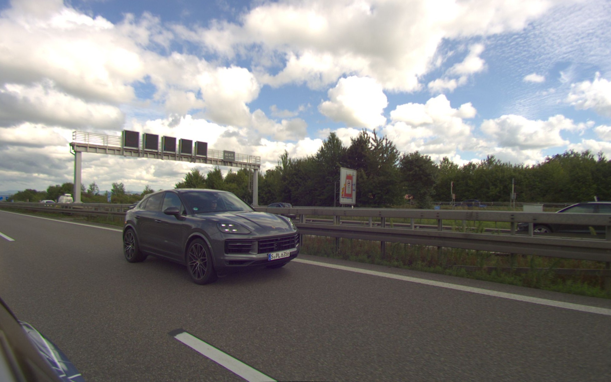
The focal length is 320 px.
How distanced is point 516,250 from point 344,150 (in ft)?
110

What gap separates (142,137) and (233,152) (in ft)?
36.3

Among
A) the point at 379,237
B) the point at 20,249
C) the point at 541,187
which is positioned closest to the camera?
the point at 379,237

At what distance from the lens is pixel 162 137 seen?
32.7 m

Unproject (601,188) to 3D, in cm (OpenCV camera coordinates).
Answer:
(3673, -15, 3874)

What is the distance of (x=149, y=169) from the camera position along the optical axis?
3212 cm

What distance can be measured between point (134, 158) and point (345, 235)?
96.3ft

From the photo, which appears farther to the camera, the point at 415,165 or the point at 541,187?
the point at 541,187

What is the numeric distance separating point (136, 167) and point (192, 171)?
32.7 m

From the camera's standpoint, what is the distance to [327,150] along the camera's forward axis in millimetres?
39921

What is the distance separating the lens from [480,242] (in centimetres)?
599

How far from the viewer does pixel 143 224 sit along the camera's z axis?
695cm

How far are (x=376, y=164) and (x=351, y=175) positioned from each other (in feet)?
10.5

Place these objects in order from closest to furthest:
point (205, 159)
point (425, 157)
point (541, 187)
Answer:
point (425, 157) → point (205, 159) → point (541, 187)

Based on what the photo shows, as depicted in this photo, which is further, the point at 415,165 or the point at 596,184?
the point at 596,184

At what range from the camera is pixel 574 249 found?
5127mm

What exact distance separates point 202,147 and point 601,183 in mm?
47845

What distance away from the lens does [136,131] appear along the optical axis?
1222 inches

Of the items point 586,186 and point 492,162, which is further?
point 492,162

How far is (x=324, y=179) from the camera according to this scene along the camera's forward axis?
41.2 meters

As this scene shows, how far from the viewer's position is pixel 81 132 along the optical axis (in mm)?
27910

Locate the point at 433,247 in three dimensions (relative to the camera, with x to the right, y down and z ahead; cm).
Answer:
(321, 135, 768)

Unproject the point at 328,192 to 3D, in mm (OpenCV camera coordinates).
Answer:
(3575, 264, 40919)
